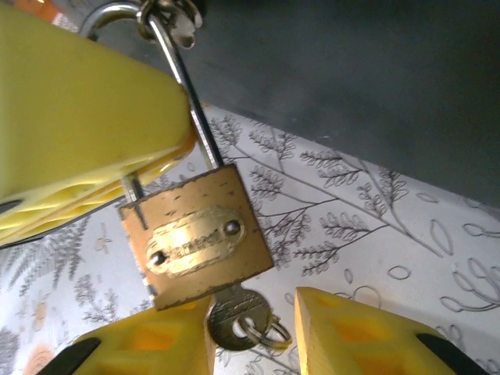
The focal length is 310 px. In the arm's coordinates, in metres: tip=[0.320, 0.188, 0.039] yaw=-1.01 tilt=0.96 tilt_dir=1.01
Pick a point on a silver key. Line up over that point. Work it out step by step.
Silver key: at (238, 316)
Spot straight below the gripper: (256, 303)
Offset right in the image ~ 0.006 m (measured in the arm's xy plane; from this camera angle, the point appears left of the landing spot)
Offset up in the image ~ -0.004 m
Image right, in the arm's axes = (cos(yaw), sin(yaw)) = (cos(-1.01), sin(-1.01)) = (0.532, -0.847)
Image up, in the arm's axes = (-sin(yaw), cos(yaw)) = (0.847, 0.532)
Move = offset right * image right + offset up * image up = 0.006 * (0.532, -0.847) + (-0.004) * (0.847, 0.532) = (0.000, -0.007) m
New position = tip + move = (0.320, 0.188) + (0.000, -0.007) = (0.320, 0.181) m
Length of the move = sqrt(0.000**2 + (-0.007)**2) = 0.007 m
Lined up before the move (within 0.02 m)? 0.007 < 0.02, so yes
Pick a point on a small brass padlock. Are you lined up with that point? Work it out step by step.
Small brass padlock: at (196, 246)
Spot straight below the gripper: (256, 303)
Offset right in the image ~ 0.006 m (measured in the arm's xy plane; from this camera angle, the point appears left of the landing spot)
Offset up in the image ~ 0.011 m
Image right, in the arm's axes = (cos(yaw), sin(yaw)) = (cos(-1.01), sin(-1.01)) = (0.532, -0.847)
Image up, in the arm's axes = (-sin(yaw), cos(yaw)) = (0.847, 0.532)
Move = offset right * image right + offset up * image up = 0.006 * (0.532, -0.847) + 0.011 * (0.847, 0.532) = (0.013, 0.001) m
New position = tip + move = (0.320, 0.188) + (0.013, 0.001) = (0.333, 0.189) m
Length of the move = sqrt(0.013**2 + 0.001**2) = 0.013 m
Lined up (within 0.02 m)? 0.013 < 0.02, so yes
